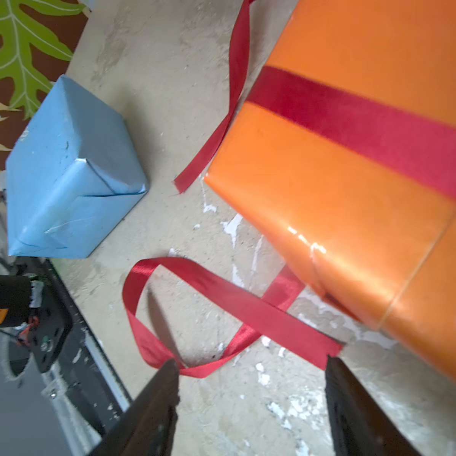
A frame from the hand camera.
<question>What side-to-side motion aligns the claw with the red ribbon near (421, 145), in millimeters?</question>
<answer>57 to the right</answer>
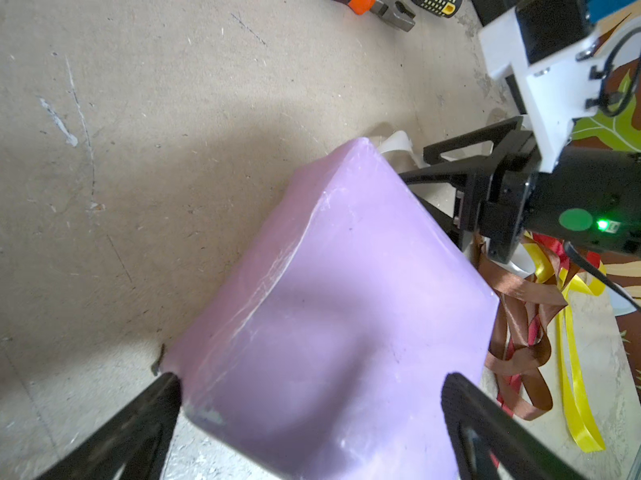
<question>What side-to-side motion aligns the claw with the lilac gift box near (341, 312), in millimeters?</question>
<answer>11 to the right</answer>
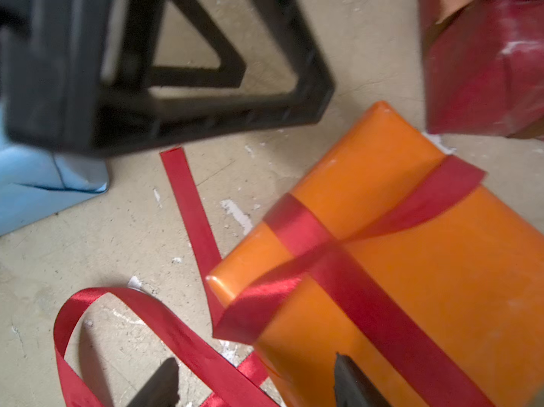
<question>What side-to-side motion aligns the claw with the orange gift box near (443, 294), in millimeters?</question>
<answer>86 to the right</answer>
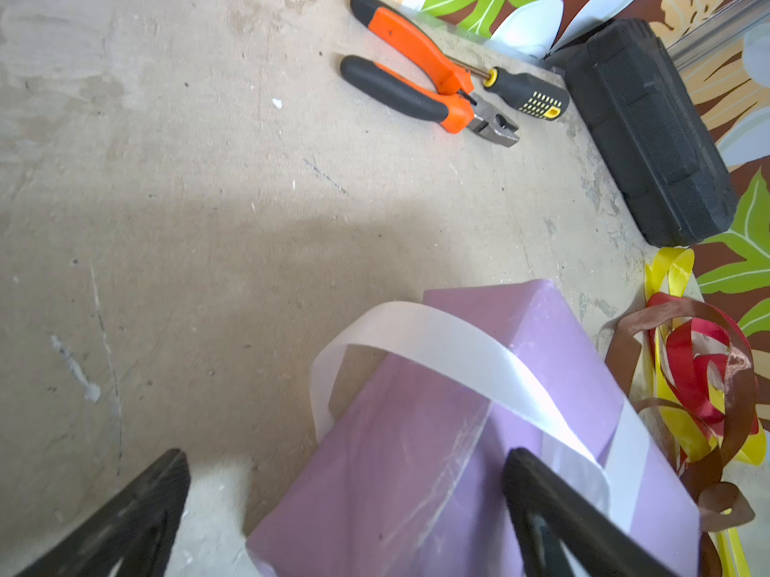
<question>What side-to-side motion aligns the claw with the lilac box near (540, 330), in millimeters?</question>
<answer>69 to the right</answer>
